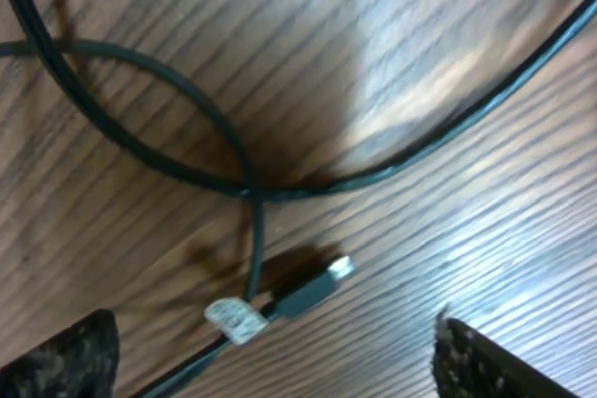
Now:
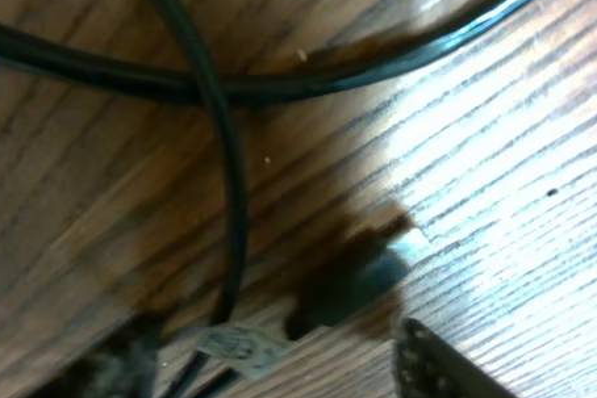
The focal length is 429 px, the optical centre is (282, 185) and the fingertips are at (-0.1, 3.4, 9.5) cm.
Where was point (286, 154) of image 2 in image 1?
[287, 227]
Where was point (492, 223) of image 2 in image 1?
[407, 282]
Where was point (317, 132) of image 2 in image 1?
[306, 216]
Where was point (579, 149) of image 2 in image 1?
[457, 239]
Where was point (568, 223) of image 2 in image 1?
[455, 287]
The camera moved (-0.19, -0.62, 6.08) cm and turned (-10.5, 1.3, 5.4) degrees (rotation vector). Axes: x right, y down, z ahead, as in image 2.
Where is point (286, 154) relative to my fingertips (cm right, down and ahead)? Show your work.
Same point in image 1: (287, 227)
Lens distortion: small
Without the rotation = (287, 227) rotated by (10.5, -1.3, -5.4) degrees = (277, 148)
Shift in x = 277 - 286 = -9 px, too small to triangulate
Depth ≈ 7.8 cm
Right of the camera = (x - centre x) · depth / focal length = (286 - 282) · 7.8 / 429 = 0.1 cm
Down from the camera = (y - centre y) · depth / focal length = (154 - 185) · 7.8 / 429 = -0.6 cm
Offset = (right, down, depth) - fingertips = (0.1, -0.6, 7.8) - (-0.1, 3.4, 9.5) = (0.2, -4.0, -1.7) cm
Would the fingertips close on that exact spot? no
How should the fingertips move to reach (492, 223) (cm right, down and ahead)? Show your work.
Same point in image 1: (407, 282)
Lens distortion: small
Without the rotation = (407, 282) rotated by (10.5, -1.3, -5.4) degrees = (399, 190)
Shift in x = 399 - 492 = -93 px
Pixels from centre = 399 - 282 = 117 px
Depth = (focal length · move right - pixels from centre · move ahead) / shift = (429 · (-0.19) - 117 · 6.08) / (-93) = (-81.51 - 711.36) / (-93) = -792.87 / (-93) = 8.5 cm
Right of the camera = (x - centre x) · depth / focal length = (492 - 282) · 8.5 / 429 = 4.2 cm
Down from the camera = (y - centre y) · depth / focal length = (223 - 185) · 8.5 / 429 = 0.8 cm
Offset = (right, down, depth) - fingertips = (4.2, 0.8, 8.5) - (-0.1, 3.4, 9.5) = (4.3, -2.6, -1.0) cm
Would the fingertips close on that exact spot? no
